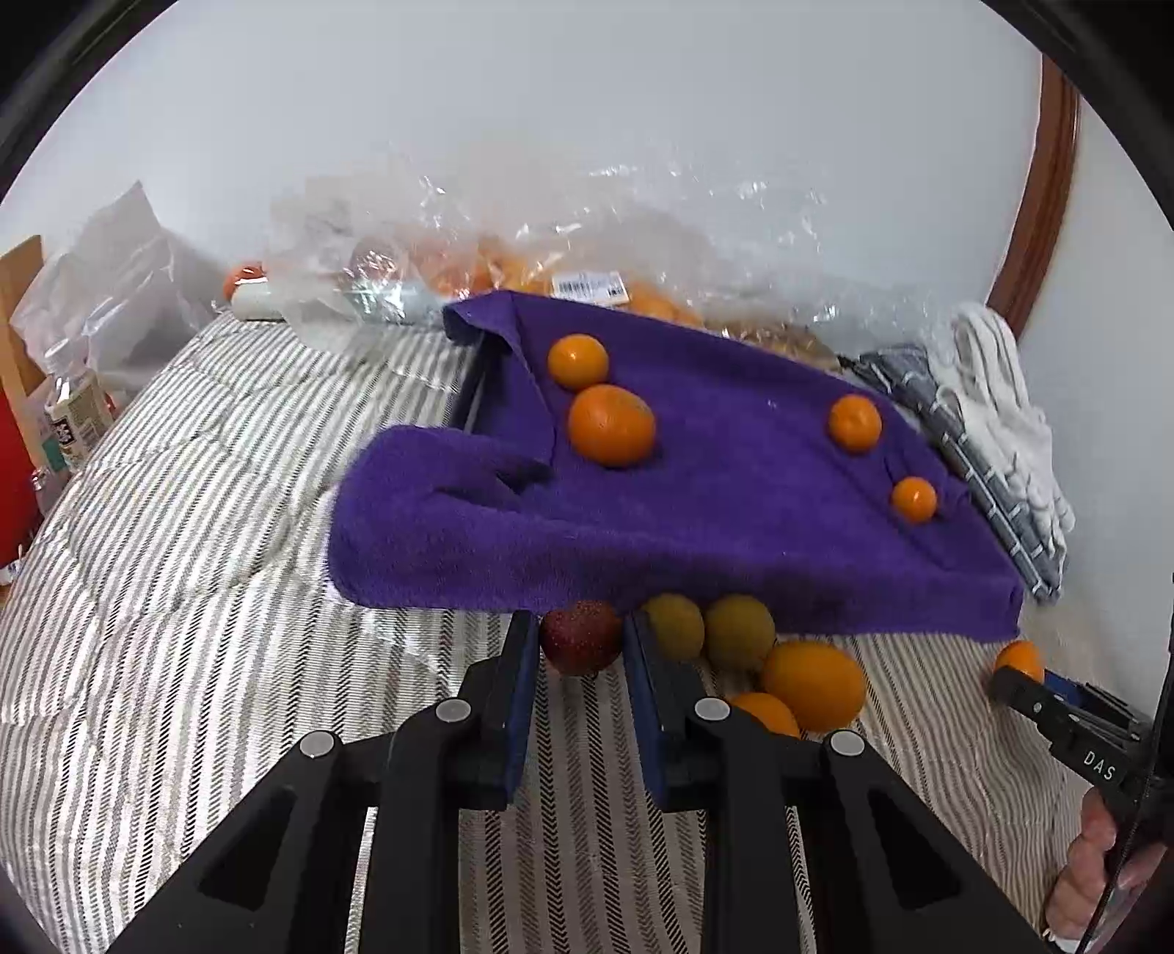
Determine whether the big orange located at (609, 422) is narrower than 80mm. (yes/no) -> yes
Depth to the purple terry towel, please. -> ~218mm
